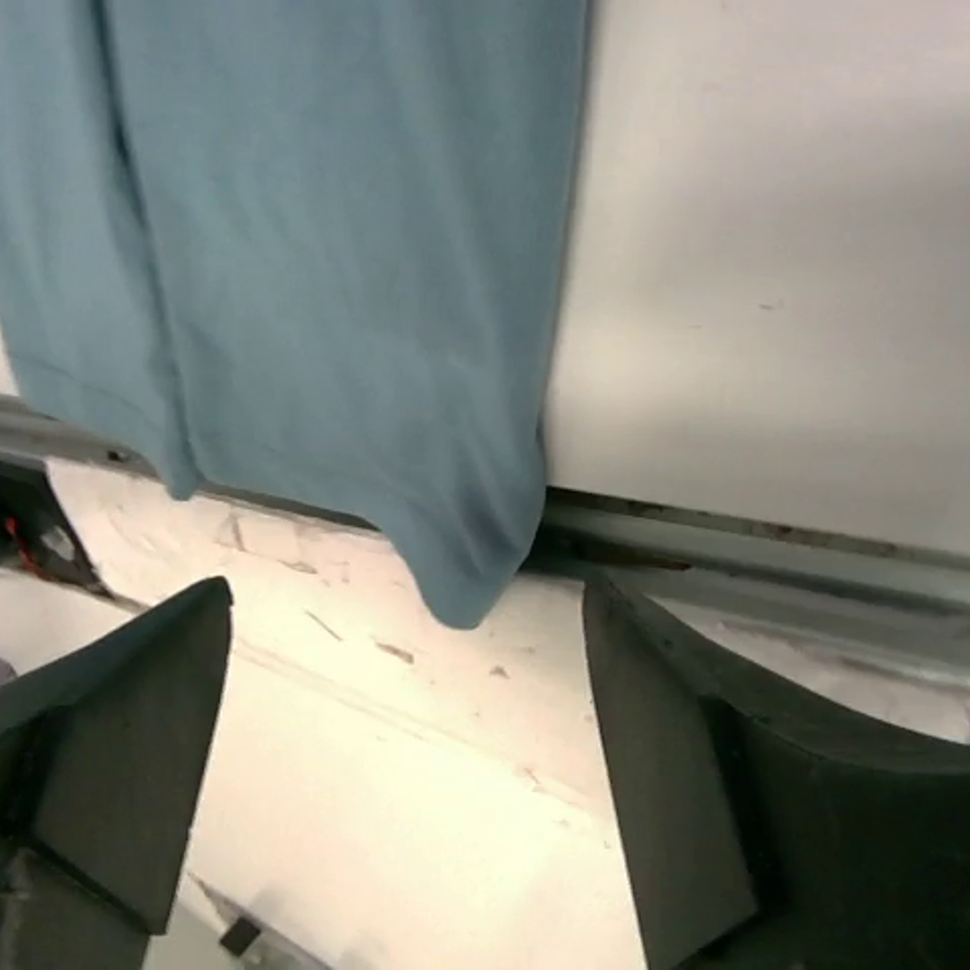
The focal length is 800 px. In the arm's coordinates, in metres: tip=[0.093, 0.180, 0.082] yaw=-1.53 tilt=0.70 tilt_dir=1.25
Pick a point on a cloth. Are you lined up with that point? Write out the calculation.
Cloth: at (265, 223)
Going straight down, the gripper lands at: (572, 448)
Error right in the image ≈ -0.092 m
Error up in the image ≈ 0.038 m
Image right, in the arm's axes = (cos(yaw), sin(yaw)) = (cos(-1.53), sin(-1.53)) = (0.041, -0.999)
Image up, in the arm's axes = (-sin(yaw), cos(yaw)) = (0.999, 0.041)
Move = error right × image right + error up × image up = -0.092 × (0.041, -0.999) + 0.038 × (0.999, 0.041) = (0.034, 0.093) m
Goal = tip + move = (0.093, 0.180) + (0.034, 0.093) = (0.127, 0.273) m
Length of the move = √(0.034² + 0.093²) = 0.099 m
Lined up (within 0.02 m)? 0.099 ≥ 0.02, so no
